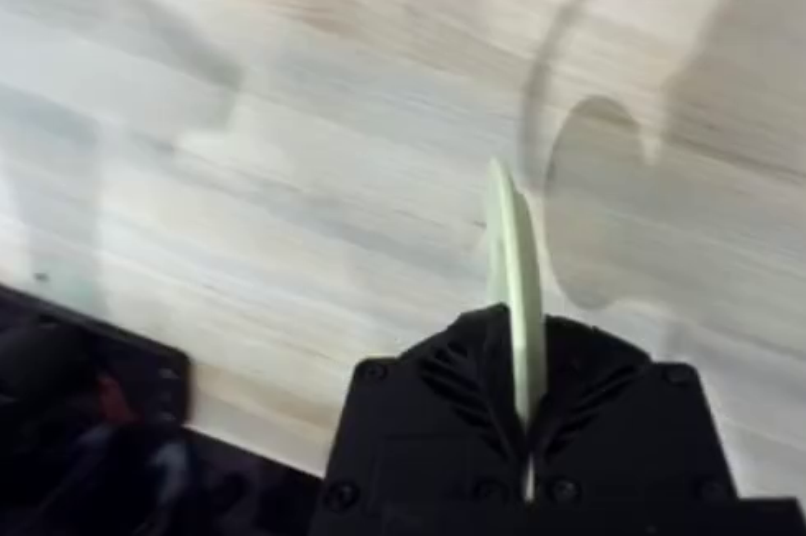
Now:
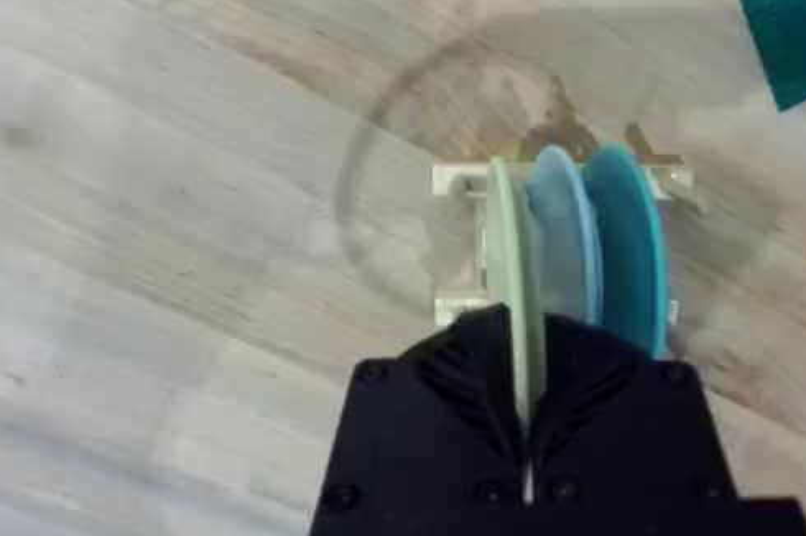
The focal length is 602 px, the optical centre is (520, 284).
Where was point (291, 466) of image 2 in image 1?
[753, 295]
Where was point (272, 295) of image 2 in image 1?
[742, 95]
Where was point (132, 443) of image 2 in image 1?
[589, 283]
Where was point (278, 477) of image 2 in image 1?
[737, 309]
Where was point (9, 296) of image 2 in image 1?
[481, 142]
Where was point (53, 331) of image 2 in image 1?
[519, 172]
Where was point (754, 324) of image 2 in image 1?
out of view
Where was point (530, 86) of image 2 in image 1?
out of view
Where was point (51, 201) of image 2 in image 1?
[520, 31]
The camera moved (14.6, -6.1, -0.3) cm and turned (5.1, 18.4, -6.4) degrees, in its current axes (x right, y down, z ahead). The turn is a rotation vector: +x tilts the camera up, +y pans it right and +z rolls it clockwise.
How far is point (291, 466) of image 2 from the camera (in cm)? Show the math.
Same point in image 1: (753, 295)
Lens distortion: small
Without the rotation = (753, 295) rotated by (-5.1, -18.4, 6.4) degrees = (545, 361)
Parallax in x = 545 − 291 = 254 px
Pixels from centre = 545 − 520 = 25 px
Depth = (focal length × move right − pixels from centre × move ahead) / parallax = (602 × 14.6 − 25 × (-0.3)) / 254 = (8789.2 − (-7.5)) / 254 = 8796.7 / 254 = 34.6 cm
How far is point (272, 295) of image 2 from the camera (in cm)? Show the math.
Same point in image 1: (742, 95)
Lens distortion: small
Without the rotation = (742, 95) rotated by (-5.1, -18.4, 6.4) degrees = (552, 176)
Parallax in x = 552 − 272 = 280 px
Pixels from centre = 552 − 520 = 32 px
Depth = (focal length × move right − pixels from centre × move ahead) / parallax = (602 × 14.6 − 32 × (-0.3)) / 280 = (8789.2 − (-9.6)) / 280 = 8798.8 / 280 = 31.4 cm
